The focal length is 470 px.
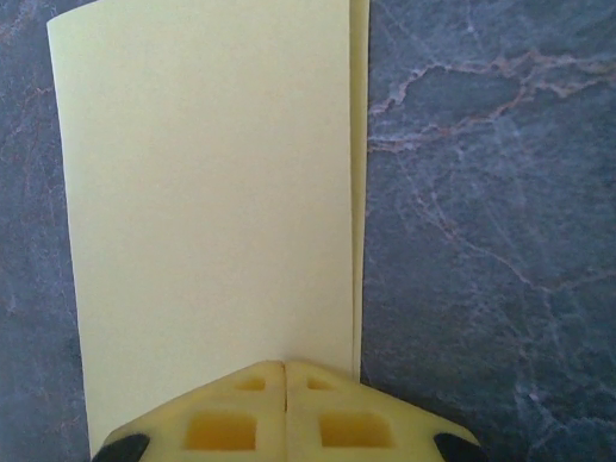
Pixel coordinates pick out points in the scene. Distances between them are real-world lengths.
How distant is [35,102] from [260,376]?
0.285 ft

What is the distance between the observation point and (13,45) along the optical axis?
0.112 m

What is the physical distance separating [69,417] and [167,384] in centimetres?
5.1

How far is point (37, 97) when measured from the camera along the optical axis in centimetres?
10.8

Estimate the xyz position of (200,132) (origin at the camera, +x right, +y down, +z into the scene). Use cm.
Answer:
(-1.8, -1.7, 7.7)

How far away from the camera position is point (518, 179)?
1.95 inches

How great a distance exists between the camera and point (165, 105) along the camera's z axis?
81mm

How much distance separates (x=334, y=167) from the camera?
64 mm

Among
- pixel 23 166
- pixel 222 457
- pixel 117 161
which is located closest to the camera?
pixel 222 457

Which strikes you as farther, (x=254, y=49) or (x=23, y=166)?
(x=23, y=166)

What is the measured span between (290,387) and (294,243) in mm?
22

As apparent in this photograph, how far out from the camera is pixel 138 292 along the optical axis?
0.310 feet

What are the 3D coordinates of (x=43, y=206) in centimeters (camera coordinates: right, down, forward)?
(-6.7, -0.6, 11.5)

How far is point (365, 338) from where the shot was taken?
0.216 feet

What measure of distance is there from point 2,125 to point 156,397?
3.39 inches

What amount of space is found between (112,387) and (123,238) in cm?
3.8

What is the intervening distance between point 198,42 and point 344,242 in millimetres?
41

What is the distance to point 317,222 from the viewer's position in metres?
0.067

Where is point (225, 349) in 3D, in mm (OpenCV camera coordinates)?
(-14, 21, 82)

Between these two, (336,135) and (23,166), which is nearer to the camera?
(336,135)

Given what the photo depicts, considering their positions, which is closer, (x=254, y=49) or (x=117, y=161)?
(x=254, y=49)

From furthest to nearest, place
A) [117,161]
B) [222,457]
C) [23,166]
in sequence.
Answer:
1. [23,166]
2. [117,161]
3. [222,457]

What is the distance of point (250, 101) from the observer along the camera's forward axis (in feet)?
0.229
